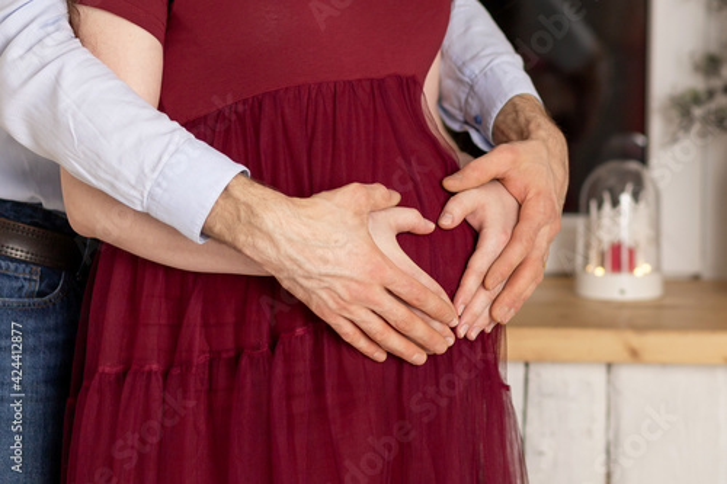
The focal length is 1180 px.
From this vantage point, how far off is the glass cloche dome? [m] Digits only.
1.55
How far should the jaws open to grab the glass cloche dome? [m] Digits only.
0.10
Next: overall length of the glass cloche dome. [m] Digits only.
0.18
